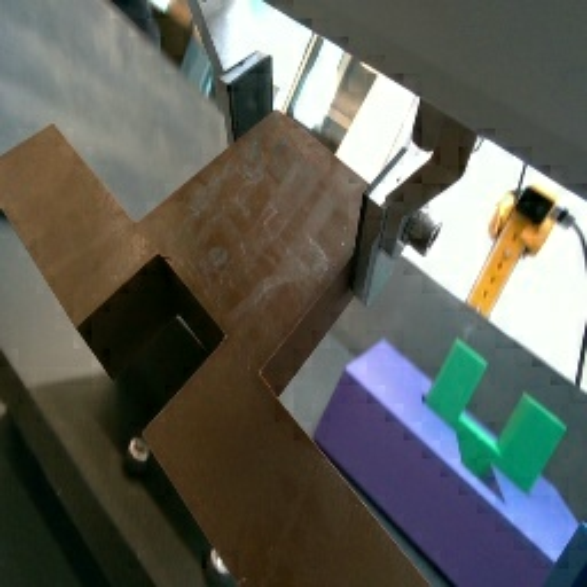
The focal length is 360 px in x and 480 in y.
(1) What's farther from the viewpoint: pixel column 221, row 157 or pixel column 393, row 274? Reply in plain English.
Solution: Pixel column 393, row 274 is deeper.
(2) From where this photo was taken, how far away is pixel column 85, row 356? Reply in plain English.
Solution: About 202 mm from the camera.
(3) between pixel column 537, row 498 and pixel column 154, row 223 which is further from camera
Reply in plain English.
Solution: Probably pixel column 537, row 498.
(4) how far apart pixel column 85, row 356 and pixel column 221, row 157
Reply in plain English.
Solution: 131 mm
